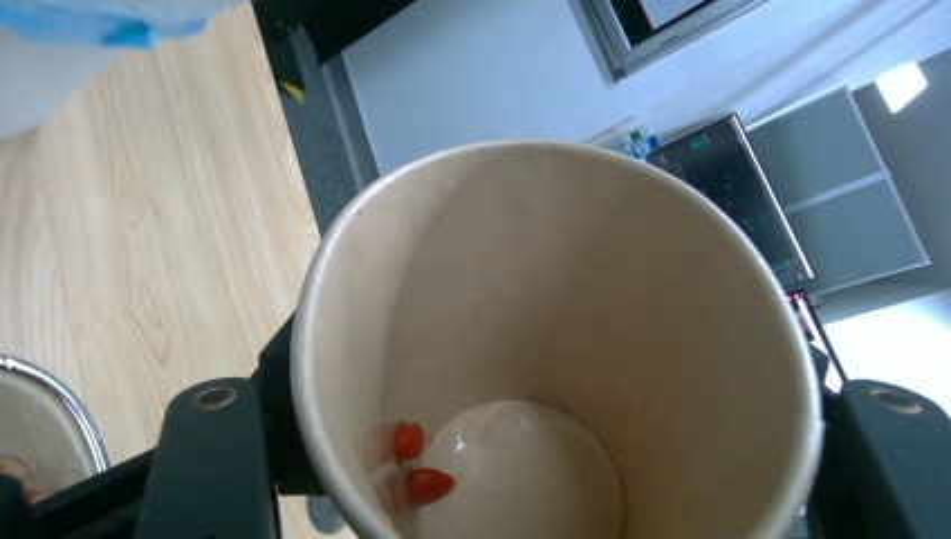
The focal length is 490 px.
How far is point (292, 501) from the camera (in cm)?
36.2
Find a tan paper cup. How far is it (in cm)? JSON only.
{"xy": [532, 275], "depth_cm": 11.8}
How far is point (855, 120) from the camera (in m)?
1.751
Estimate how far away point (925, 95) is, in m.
2.132
